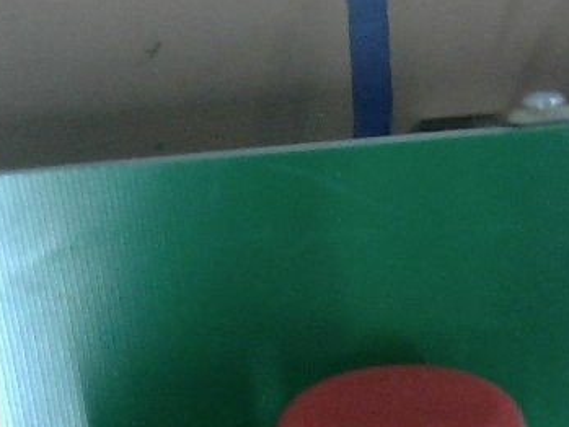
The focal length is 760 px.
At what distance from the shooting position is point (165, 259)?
13.4 centimetres

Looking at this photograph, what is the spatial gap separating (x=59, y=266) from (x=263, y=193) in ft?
0.125

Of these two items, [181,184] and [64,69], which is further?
[64,69]

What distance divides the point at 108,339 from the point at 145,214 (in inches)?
0.94

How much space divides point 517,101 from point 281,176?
3.65 inches

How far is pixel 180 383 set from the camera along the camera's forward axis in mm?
137

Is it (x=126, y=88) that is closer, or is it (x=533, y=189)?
(x=533, y=189)

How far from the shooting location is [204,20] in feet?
0.642

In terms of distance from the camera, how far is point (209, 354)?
136 millimetres

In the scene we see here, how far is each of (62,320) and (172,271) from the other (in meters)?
0.022

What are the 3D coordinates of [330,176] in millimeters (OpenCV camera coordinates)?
(8, -6, 132)

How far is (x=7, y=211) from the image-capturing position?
0.433 feet

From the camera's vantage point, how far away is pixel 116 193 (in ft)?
0.434

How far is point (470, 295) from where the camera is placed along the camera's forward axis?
13.5 cm

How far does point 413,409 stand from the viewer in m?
0.122

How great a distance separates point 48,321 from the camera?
13.5 centimetres

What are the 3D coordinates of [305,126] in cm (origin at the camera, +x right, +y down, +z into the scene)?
(0.5, -2.2, 19.9)

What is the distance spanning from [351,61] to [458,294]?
82 mm

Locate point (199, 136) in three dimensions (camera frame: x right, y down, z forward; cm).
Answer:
(-2.2, -2.0, 19.8)
